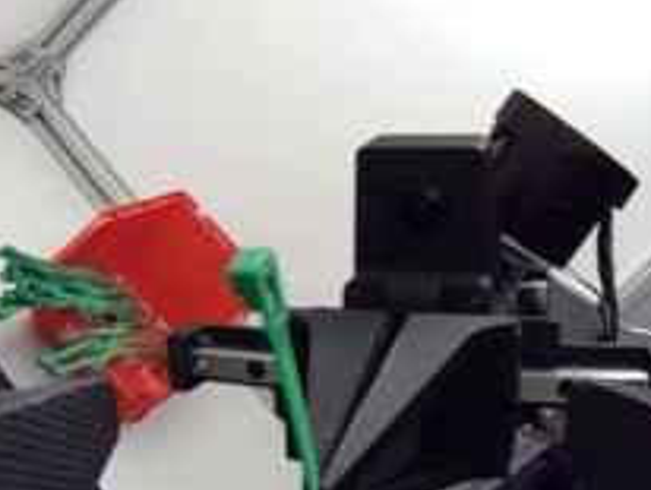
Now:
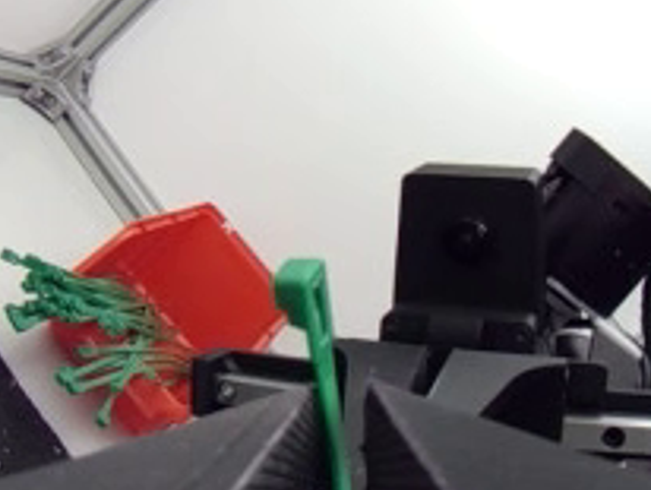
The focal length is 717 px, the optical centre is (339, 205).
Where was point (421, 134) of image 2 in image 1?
[378, 114]
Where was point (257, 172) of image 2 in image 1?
[223, 162]
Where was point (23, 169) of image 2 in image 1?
[1, 168]
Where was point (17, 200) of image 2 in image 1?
out of view
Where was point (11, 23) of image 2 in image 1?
out of view
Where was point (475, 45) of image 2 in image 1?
[434, 22]
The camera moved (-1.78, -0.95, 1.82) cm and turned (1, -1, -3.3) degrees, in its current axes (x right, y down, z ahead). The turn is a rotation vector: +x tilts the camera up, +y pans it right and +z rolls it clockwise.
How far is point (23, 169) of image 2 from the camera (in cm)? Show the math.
Same point in image 1: (1, 168)
Lens distortion: too large to triangulate
Depth by eye ~ 70.0 cm
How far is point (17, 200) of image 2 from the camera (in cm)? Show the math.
Same point in image 1: out of view, so can't triangulate
Depth by eye ~ 65.0 cm
